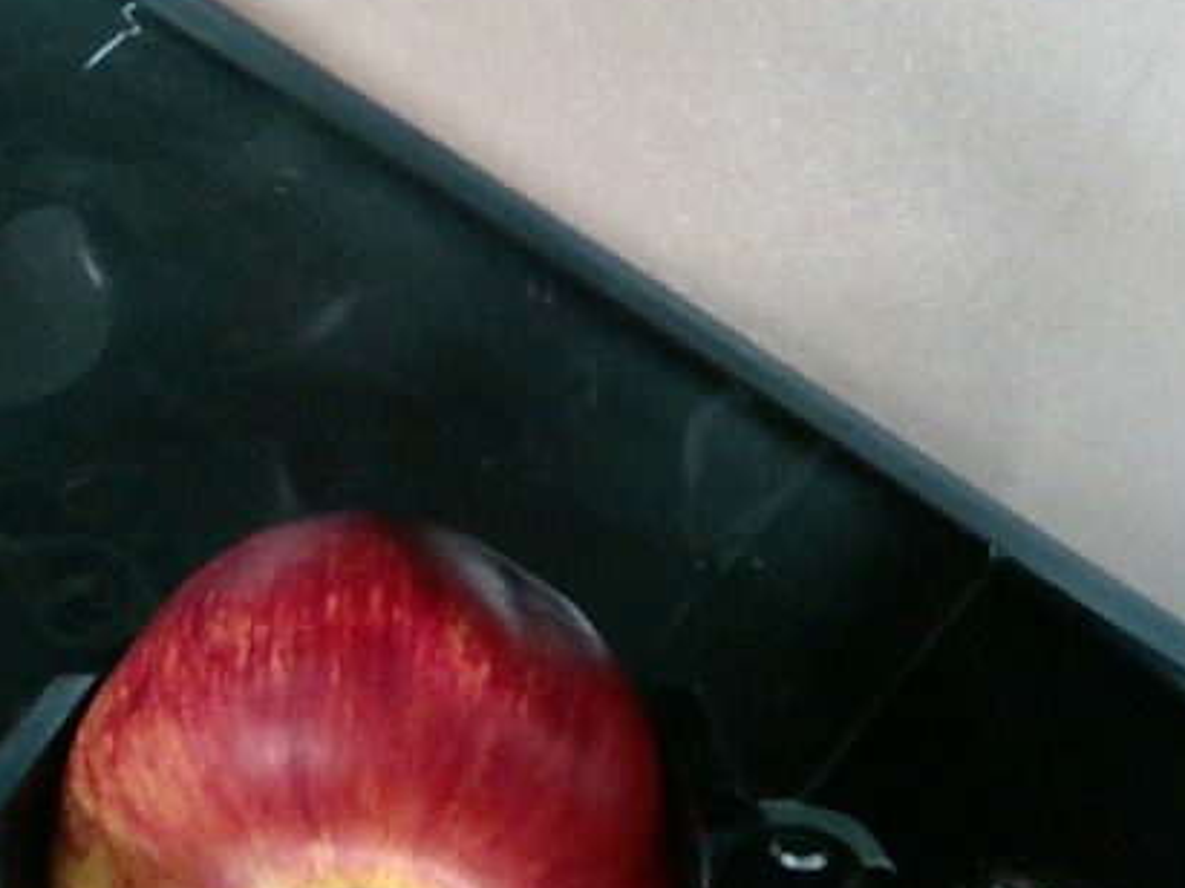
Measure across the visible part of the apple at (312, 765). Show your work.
Real size: about 6.7 cm
Edge pixels: (67, 765), (658, 765)
Size in the image = 658 - 67 = 591 px
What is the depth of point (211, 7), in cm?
19.6
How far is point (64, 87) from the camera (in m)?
0.198
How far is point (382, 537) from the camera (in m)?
0.136
